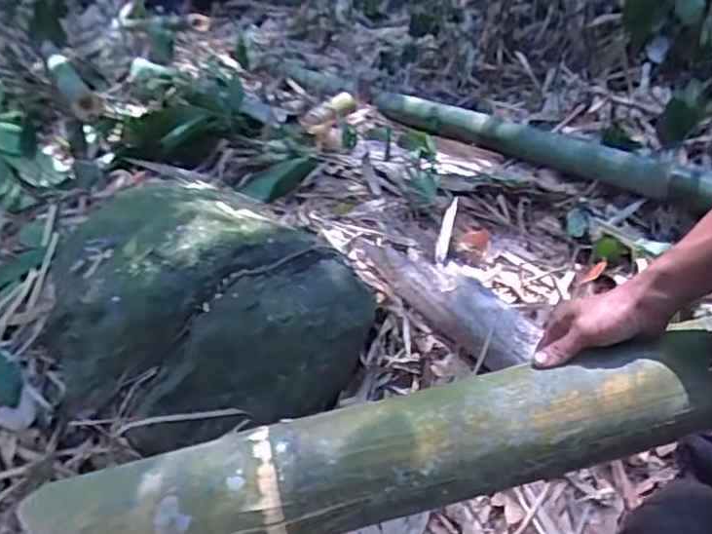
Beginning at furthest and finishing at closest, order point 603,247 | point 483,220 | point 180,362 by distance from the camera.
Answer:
point 483,220, point 603,247, point 180,362

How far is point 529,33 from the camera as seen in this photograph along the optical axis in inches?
77.90

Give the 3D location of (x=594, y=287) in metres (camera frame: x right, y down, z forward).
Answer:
(0.453, 0.040, 1.086)

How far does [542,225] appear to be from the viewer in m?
1.221

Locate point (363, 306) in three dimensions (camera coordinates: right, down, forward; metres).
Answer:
(0.012, 0.058, 0.863)

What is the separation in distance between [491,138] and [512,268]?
0.457 metres

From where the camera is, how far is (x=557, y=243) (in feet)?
3.908

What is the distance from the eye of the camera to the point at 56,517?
539mm

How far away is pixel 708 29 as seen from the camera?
1308 mm

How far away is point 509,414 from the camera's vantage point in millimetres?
532

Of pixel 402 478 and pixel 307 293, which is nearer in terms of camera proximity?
pixel 402 478

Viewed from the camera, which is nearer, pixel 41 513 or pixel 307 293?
pixel 41 513

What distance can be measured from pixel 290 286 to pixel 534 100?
43.38 inches

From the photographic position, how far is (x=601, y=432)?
0.528m

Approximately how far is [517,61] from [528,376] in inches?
62.90

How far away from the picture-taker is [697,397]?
52.7 cm

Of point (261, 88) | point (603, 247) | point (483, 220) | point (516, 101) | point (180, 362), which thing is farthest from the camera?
point (261, 88)

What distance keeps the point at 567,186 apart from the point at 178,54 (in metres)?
1.460

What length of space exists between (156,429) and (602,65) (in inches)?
60.89

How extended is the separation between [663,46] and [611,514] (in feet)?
4.122

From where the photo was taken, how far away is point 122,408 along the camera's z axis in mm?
820

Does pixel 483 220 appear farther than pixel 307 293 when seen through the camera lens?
Yes

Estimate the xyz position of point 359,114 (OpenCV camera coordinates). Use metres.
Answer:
(0.012, -0.440, 1.687)
